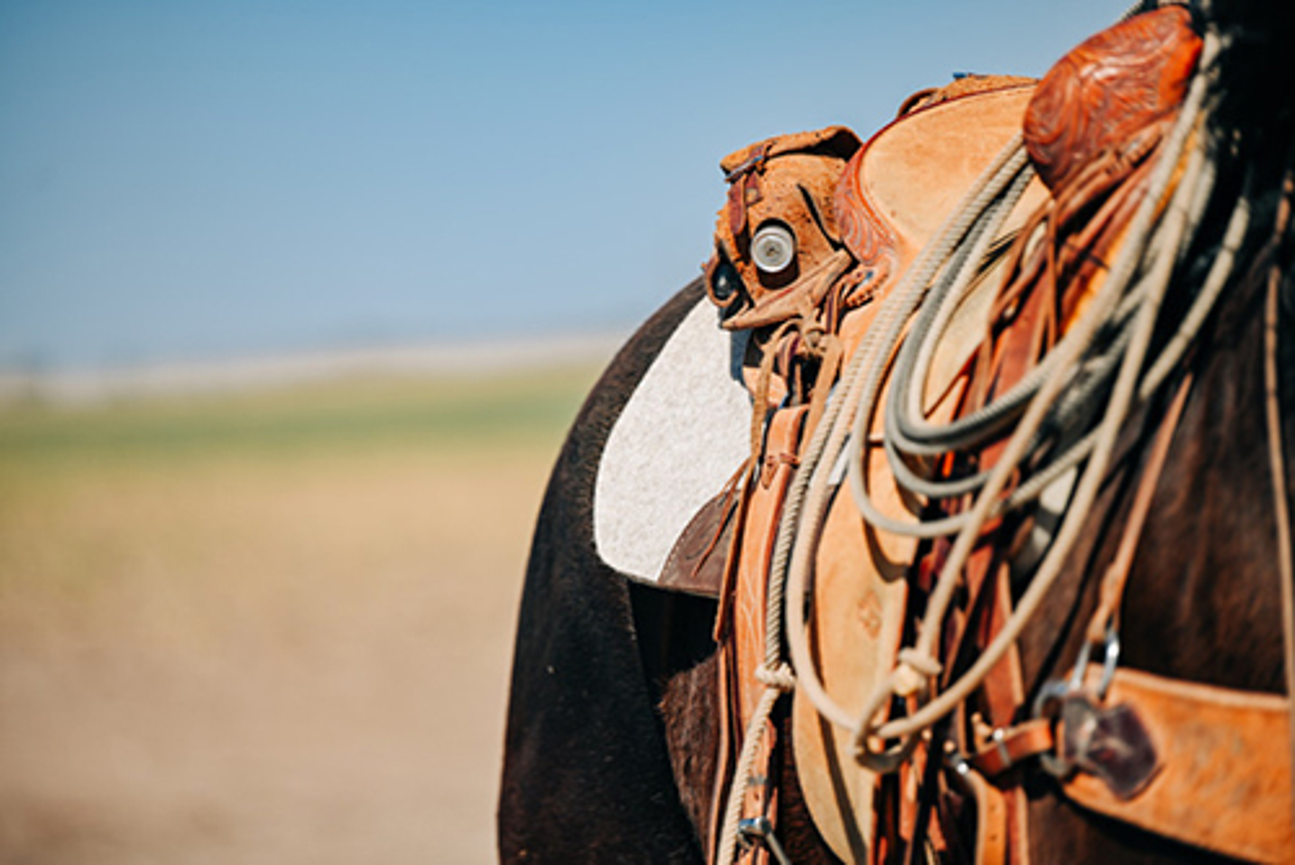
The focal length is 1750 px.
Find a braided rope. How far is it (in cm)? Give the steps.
Pixel: (1096, 446)
Opposite edges: (817, 705), (1216, 42)
Size in pixels = sqrt((1216 - 817)^2 + (705 - 42)^2) = 774 px
Actual size: about 43.8 cm
Depth = focal length * actual size / size in pixels = 1750 * 43.8 / 774 = 99.0 cm
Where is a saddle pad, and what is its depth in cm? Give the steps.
Pixel: (672, 446)
Opposite edges: (620, 571), (716, 312)
Size in pixels = sqrt((716 - 620)^2 + (571 - 312)^2) = 276 px
Actual size: about 24.1 cm
Depth = focal length * actual size / size in pixels = 1750 * 24.1 / 276 = 152.8 cm
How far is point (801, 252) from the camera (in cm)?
138.6
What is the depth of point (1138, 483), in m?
0.991
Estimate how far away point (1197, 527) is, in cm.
96.3
